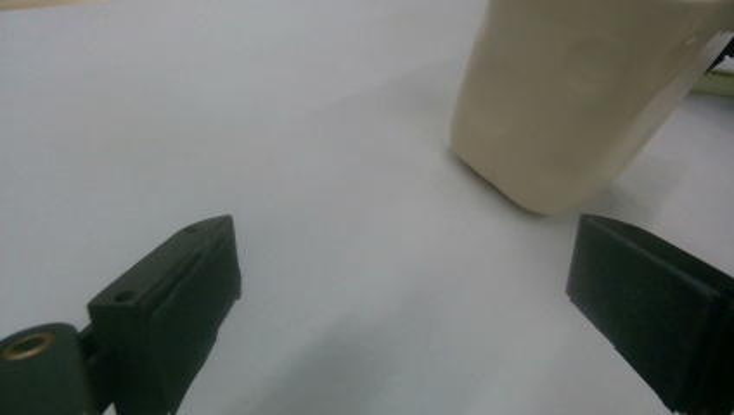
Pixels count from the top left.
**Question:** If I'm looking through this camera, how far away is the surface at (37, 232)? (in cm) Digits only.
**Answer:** 16.1

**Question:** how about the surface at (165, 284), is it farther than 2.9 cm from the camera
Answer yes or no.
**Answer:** yes

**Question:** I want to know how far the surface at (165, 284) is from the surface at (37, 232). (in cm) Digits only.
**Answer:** 14.5

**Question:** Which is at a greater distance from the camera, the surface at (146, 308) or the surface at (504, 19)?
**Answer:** surface at (504, 19)

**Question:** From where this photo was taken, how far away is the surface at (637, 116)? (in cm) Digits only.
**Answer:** 14.6

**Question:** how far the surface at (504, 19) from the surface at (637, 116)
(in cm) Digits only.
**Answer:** 6.6

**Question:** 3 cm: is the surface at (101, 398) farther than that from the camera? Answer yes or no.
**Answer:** yes

